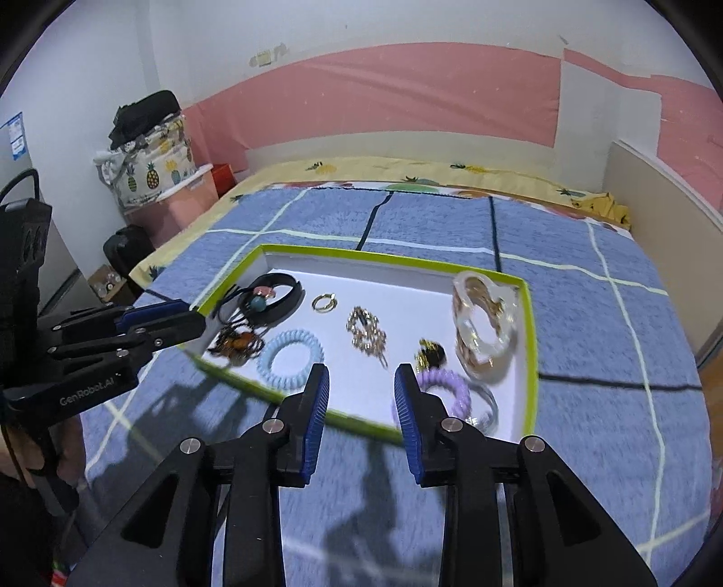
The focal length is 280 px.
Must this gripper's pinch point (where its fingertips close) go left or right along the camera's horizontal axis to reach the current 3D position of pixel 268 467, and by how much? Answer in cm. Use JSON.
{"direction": "left", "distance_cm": 2.4}

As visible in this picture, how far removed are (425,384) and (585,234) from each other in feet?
1.128

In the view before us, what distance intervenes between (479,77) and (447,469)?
1360 millimetres

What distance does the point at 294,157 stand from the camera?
1.423 m

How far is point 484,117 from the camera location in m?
0.950

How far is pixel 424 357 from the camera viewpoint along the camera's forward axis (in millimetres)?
194

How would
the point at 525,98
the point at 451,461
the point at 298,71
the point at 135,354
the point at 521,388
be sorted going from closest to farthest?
the point at 451,461 < the point at 135,354 < the point at 521,388 < the point at 525,98 < the point at 298,71

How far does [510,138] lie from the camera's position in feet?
3.178

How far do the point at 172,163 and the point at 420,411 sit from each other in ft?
4.878

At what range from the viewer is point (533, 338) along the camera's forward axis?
0.169m

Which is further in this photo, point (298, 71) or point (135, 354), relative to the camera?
point (298, 71)

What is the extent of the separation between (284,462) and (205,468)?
0.023m

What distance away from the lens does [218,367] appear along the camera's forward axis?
18.4cm

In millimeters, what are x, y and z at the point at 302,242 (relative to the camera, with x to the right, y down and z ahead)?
(-74, -77, 344)

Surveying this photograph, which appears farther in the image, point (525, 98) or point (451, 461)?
point (525, 98)

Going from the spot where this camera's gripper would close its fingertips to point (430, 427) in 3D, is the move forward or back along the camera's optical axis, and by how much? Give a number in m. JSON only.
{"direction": "back", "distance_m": 0.049}

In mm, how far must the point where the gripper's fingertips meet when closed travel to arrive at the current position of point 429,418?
50

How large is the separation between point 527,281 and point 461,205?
0.154 metres

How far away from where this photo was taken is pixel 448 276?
24.1cm

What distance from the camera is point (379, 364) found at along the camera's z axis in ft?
0.684

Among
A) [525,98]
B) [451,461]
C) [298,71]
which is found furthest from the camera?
[298,71]

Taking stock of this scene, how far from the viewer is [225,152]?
151.6cm

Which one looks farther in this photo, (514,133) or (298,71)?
(298,71)

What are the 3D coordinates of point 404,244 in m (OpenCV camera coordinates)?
(0.052, -0.070, 0.320)

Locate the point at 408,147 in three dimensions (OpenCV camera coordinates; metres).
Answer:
(0.238, -0.761, 1.198)

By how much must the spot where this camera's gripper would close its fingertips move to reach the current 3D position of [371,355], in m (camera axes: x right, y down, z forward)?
(0.008, 0.004, 0.086)

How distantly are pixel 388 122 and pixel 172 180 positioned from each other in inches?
42.80
